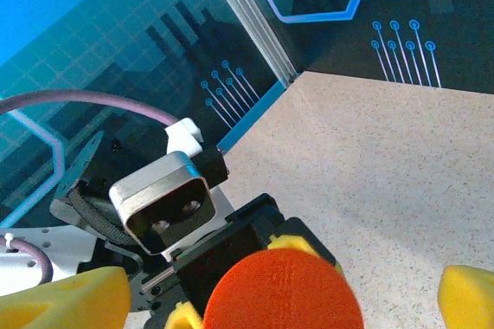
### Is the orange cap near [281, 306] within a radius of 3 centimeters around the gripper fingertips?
yes

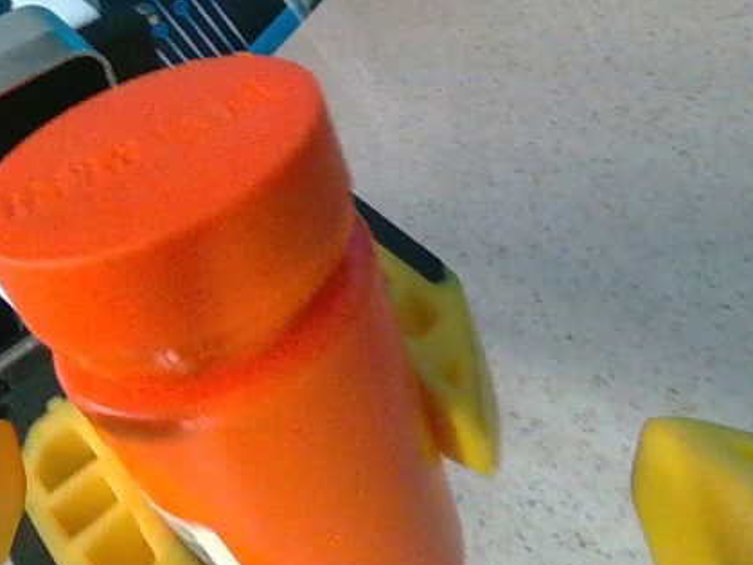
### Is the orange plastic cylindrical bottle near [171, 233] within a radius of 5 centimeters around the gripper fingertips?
yes

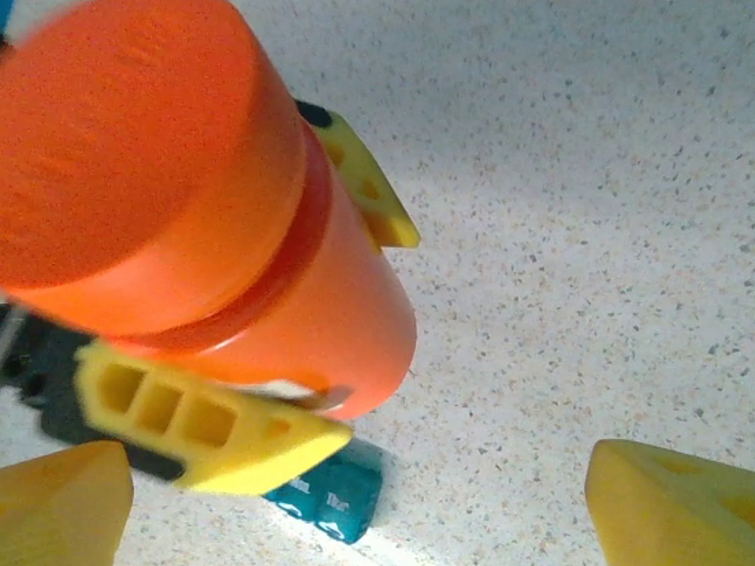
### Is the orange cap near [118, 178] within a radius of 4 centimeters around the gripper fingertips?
no

